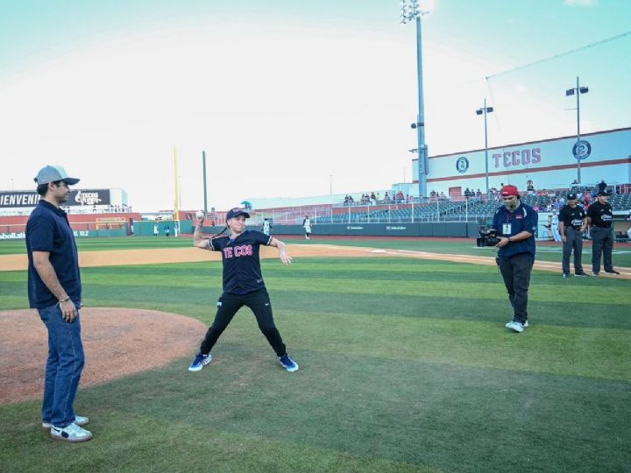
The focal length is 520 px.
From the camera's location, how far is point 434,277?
13.1 m

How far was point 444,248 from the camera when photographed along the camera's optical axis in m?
23.7

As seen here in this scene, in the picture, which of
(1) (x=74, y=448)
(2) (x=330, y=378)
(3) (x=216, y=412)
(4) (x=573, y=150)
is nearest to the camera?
(1) (x=74, y=448)

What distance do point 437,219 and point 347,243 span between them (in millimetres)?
6665

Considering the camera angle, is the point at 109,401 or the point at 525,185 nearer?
the point at 109,401

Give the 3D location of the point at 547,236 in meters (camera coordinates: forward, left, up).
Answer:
(27.15, -11.74, -0.02)

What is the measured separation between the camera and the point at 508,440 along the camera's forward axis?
3.74 meters

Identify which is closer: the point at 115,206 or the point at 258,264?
the point at 258,264

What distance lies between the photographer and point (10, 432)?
3900 mm

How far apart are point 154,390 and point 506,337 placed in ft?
14.6

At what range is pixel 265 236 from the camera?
18.3 feet

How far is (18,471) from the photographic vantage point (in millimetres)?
3238

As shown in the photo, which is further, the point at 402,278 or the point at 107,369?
the point at 402,278

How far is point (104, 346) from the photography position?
658 cm

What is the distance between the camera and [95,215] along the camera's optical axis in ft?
218

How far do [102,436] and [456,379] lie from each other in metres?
3.27

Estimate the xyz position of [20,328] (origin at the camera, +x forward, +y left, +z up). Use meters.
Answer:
(7.56, 4.48, -1.40)

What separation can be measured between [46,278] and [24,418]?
1.43 meters

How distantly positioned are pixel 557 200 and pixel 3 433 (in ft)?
108

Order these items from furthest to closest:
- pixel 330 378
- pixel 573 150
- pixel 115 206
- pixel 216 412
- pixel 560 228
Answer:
pixel 115 206 > pixel 573 150 > pixel 560 228 > pixel 330 378 > pixel 216 412

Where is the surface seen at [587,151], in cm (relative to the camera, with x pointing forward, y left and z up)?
(4491, -2268, 715)

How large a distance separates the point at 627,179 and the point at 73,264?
1844 inches

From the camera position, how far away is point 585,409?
14.3 ft
